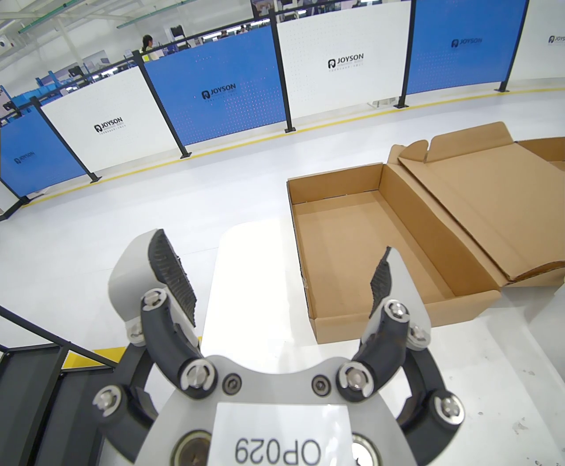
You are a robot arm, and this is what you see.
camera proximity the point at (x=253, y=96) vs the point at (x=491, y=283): point at (x=491, y=283)
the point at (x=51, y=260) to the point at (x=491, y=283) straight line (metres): 2.7
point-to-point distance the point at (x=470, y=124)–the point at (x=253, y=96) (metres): 2.2
